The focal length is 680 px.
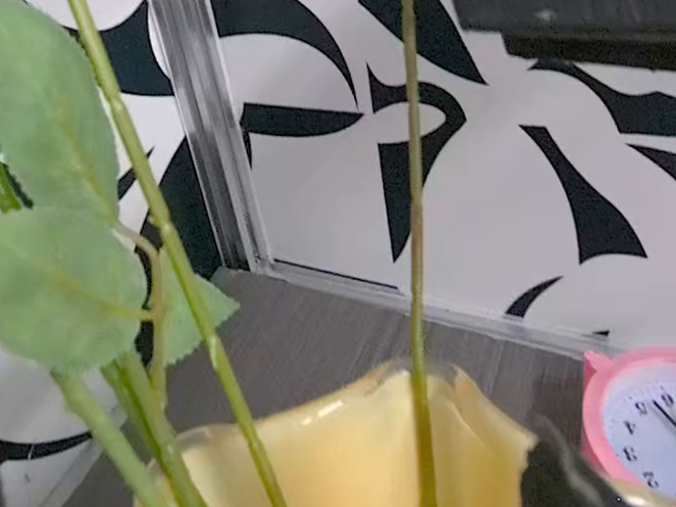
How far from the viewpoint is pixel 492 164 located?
496 millimetres

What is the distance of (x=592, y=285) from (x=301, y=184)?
225mm

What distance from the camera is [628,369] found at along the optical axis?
17.20 inches

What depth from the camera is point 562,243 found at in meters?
0.51

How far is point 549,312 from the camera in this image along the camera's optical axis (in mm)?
541

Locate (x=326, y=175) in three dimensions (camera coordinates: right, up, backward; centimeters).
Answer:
(-1.1, 6.2, -55.8)

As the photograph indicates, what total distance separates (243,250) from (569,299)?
26.5 centimetres

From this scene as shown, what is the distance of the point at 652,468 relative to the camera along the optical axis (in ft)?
1.32

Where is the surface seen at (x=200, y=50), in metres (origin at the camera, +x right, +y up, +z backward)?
(-0.111, 0.153, -0.517)

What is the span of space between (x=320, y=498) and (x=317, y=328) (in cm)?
35.8

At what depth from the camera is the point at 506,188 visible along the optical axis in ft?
1.65

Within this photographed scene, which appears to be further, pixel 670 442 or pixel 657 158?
pixel 657 158

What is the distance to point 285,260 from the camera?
0.63 meters

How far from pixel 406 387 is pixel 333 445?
0.02 m

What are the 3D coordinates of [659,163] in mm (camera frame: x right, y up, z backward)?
(198, 57, -453)

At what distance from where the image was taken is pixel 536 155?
481 millimetres

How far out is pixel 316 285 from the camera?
606 mm

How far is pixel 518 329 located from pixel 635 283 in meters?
0.09

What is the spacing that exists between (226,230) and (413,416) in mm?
432
